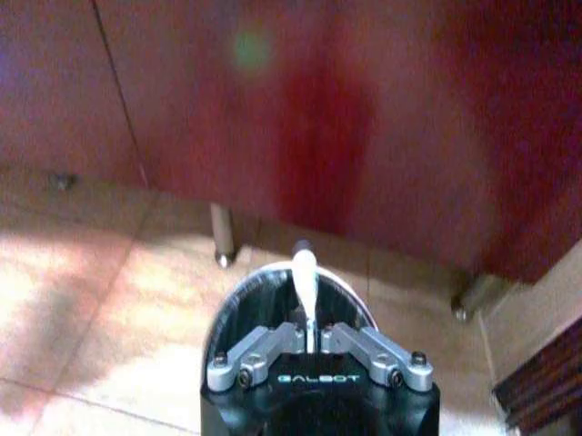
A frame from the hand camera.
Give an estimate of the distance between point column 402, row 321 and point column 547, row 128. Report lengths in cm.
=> roughly 41.7 centimeters
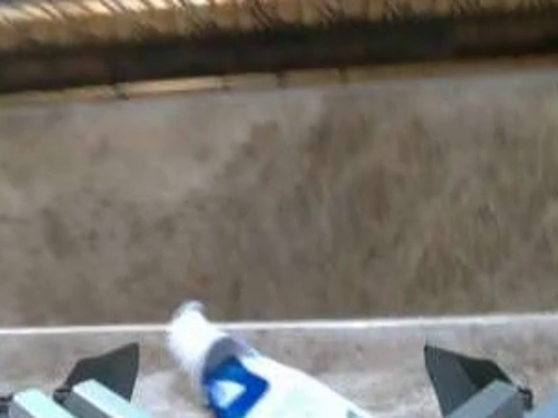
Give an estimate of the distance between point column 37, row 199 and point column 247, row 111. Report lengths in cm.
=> roughly 15.4 centimeters
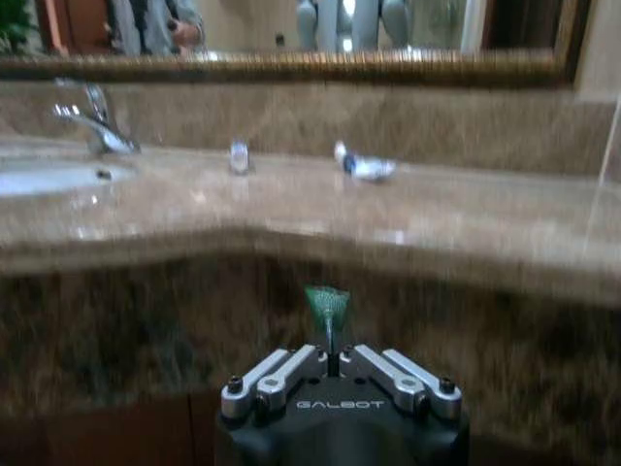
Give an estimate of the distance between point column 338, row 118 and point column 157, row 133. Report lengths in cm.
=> roughly 49.1 centimeters
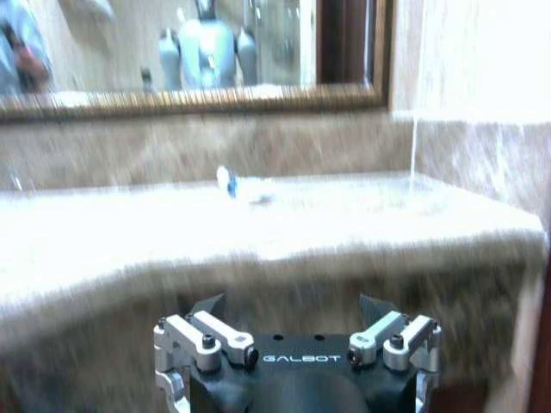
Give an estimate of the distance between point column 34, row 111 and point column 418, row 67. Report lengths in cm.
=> roughly 96.4 centimeters
